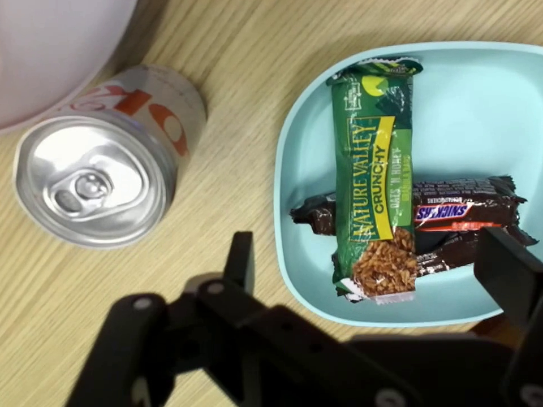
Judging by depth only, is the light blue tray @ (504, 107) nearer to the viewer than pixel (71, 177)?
no
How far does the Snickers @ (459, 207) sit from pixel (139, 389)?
211 mm
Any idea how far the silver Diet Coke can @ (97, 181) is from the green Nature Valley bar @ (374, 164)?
134 mm
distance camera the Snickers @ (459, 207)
240 mm
